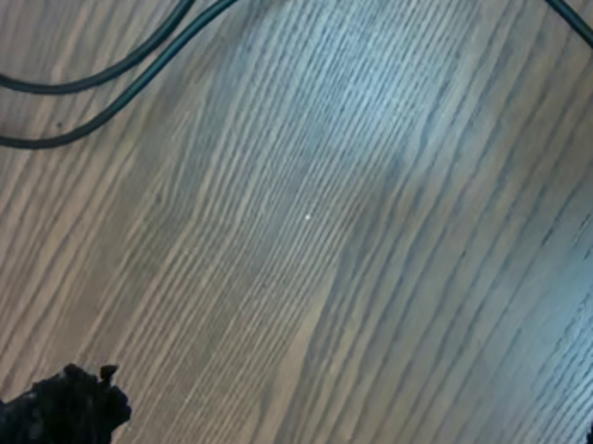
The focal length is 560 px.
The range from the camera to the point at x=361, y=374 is 26.7 cm.
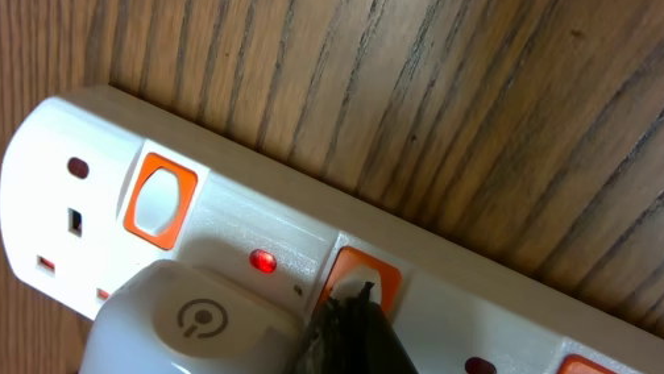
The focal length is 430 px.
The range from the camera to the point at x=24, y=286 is 18.9 cm.
